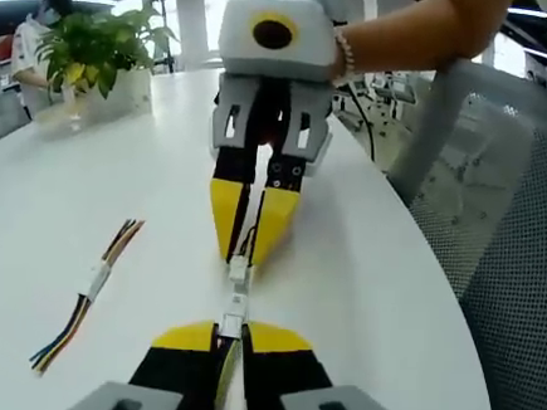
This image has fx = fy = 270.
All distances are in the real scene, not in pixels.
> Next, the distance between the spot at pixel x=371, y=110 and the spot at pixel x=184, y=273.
3740 millimetres
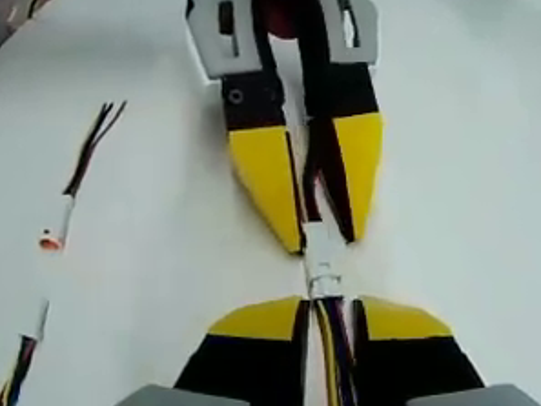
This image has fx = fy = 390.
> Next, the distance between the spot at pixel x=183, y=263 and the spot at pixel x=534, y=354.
137 millimetres
